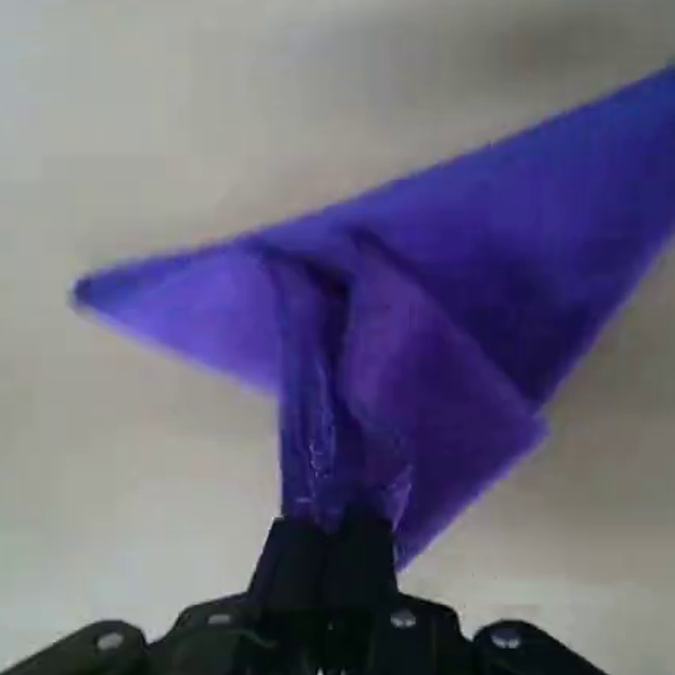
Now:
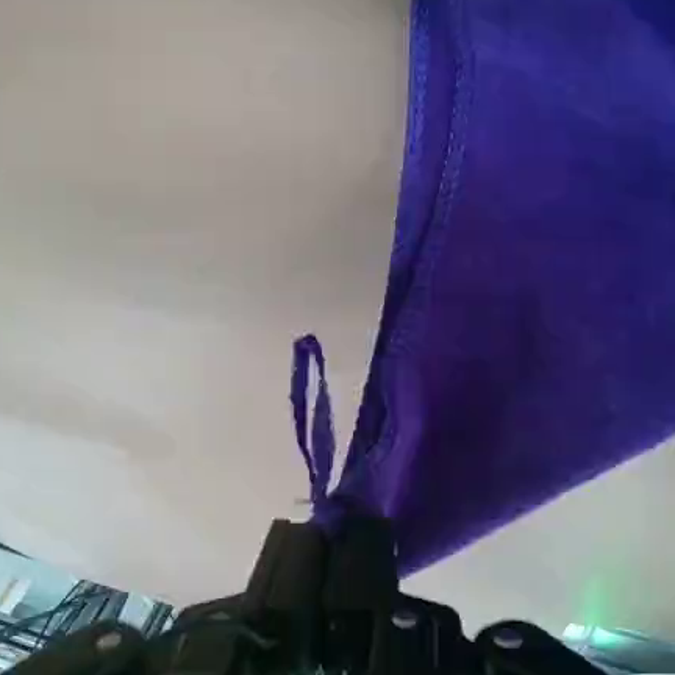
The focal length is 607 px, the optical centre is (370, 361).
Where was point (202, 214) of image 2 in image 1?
[67, 511]
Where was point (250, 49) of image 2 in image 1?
[51, 422]
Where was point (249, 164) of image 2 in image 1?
[79, 480]
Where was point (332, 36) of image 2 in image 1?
[89, 410]
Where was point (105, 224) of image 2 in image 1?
[13, 526]
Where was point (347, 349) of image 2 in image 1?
[194, 581]
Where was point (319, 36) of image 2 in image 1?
[83, 411]
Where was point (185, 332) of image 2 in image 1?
[90, 587]
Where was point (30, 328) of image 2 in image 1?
out of view
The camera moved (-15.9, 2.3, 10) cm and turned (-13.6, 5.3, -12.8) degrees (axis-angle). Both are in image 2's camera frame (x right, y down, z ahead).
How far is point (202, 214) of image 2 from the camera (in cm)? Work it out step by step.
Same point in image 1: (67, 511)
Lens distortion: small
Corrected for the turn = (67, 511) rotated by (13.6, -5.3, 12.8) degrees = (-11, 290)
Shift in x = -11 - 202 = -213 px
Pixels from centre = -11 - 370 = -381 px
Depth = (focal length * move right - pixels from centre * move ahead) / shift = (607 * (-15.9) - (-381) * 10) / (-213) = (-9651.3 - (-3810)) / (-213) = -5841.3 / (-213) = 27.4 cm
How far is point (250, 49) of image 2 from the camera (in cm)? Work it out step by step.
Same point in image 1: (51, 422)
Lens distortion: small
Corrected for the turn = (51, 422) rotated by (13.6, -5.3, 12.8) degrees = (-21, 193)
Shift in x = -21 - 250 = -271 px
Pixels from centre = -21 - 370 = -391 px
Depth = (focal length * move right - pixels from centre * move ahead) / shift = (607 * (-15.9) - (-391) * 10) / (-271) = (-9651.3 - (-3910)) / (-271) = -5741.3 / (-271) = 21.2 cm
